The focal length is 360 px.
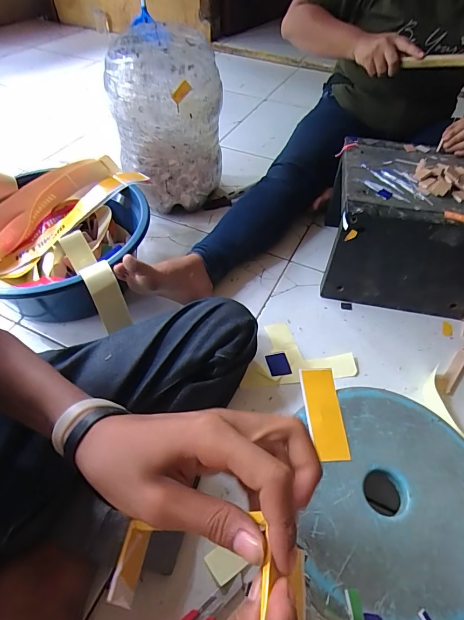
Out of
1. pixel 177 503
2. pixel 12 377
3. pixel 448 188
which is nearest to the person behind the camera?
pixel 177 503

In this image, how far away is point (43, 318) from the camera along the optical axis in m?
0.67

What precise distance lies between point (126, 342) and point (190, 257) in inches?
9.15

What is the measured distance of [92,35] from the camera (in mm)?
1859

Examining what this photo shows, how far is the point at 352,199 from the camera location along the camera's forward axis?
1.974 ft

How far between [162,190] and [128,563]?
75.3cm

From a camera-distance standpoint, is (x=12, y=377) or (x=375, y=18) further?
(x=375, y=18)

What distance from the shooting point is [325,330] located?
2.231 ft

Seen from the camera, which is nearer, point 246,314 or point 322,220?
point 246,314

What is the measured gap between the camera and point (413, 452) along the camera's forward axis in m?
0.39

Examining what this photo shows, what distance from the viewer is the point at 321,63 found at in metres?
1.43

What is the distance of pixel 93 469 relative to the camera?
8.49 inches

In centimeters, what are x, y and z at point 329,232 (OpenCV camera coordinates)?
(23.8, -19.0, 87.1)

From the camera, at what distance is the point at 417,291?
66.8 cm

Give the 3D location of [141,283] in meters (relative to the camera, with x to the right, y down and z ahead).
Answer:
(-0.151, -0.044, 0.595)

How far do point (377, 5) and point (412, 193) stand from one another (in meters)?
0.49

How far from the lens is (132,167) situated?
817mm

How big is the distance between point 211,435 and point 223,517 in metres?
0.04

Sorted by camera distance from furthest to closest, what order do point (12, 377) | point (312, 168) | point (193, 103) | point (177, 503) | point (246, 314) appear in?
point (312, 168) → point (193, 103) → point (246, 314) → point (12, 377) → point (177, 503)

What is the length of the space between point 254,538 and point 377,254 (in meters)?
0.55

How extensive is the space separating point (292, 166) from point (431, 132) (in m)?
0.43

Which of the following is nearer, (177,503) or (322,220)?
(177,503)

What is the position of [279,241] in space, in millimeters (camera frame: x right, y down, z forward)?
(106, -154, 806)
